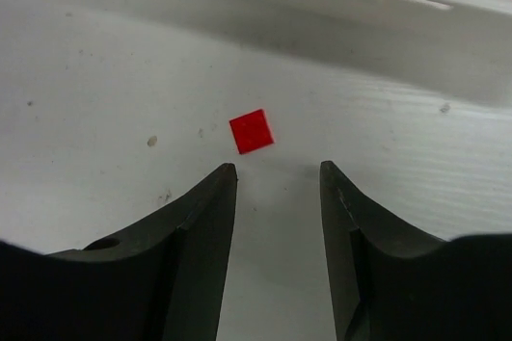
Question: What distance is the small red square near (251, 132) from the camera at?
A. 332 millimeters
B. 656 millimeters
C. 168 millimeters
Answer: C

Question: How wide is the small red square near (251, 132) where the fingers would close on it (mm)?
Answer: 16 millimeters

